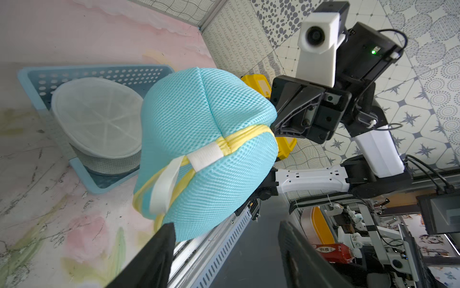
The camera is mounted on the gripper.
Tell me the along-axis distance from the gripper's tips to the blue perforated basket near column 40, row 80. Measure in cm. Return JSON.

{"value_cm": 21.8}

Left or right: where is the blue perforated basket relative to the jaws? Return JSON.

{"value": "left"}

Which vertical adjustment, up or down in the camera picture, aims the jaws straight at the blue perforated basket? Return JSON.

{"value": "up"}

